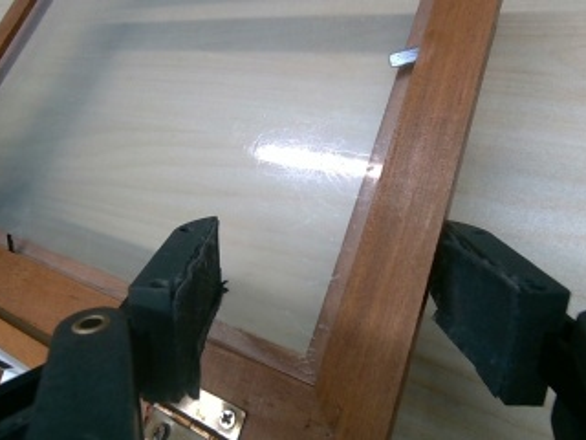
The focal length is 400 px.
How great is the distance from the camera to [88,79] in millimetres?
260

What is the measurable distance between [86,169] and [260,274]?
133 mm

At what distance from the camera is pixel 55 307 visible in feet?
0.38

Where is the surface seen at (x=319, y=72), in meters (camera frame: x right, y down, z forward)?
(0.013, -0.070, 0.189)

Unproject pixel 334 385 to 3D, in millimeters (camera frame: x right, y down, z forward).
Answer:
(9, 36, 86)

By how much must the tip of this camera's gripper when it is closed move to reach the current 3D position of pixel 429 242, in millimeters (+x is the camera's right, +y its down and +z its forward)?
(20, -2, -29)

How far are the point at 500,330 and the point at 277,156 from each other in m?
0.13

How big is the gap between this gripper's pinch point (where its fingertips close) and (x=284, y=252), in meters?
0.05

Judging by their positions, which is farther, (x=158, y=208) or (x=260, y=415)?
(x=158, y=208)

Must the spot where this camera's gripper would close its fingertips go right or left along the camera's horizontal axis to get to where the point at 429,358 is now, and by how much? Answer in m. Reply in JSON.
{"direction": "right", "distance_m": 0.035}

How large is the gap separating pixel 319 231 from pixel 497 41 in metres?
0.11

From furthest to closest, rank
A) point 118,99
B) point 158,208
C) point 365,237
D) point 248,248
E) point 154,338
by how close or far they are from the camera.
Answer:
1. point 118,99
2. point 158,208
3. point 248,248
4. point 365,237
5. point 154,338

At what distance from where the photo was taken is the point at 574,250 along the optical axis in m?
0.12

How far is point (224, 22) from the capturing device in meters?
0.23

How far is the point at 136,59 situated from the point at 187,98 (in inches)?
2.45

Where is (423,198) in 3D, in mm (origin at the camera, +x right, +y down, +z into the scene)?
(29, -5, 87)

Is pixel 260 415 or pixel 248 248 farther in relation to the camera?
pixel 248 248

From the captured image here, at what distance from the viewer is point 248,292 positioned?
0.521 ft

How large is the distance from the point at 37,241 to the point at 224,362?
0.18m

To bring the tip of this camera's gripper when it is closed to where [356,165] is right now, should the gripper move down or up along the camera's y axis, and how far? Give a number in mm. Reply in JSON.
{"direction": "up", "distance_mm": 29}

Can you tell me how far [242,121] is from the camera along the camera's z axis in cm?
19.5

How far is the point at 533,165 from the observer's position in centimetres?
13.8

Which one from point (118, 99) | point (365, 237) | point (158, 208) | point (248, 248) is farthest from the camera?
point (118, 99)

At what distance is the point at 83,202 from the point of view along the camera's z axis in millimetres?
216

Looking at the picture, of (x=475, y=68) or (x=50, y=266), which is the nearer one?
(x=475, y=68)

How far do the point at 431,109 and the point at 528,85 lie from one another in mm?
83

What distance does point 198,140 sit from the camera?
20.1cm
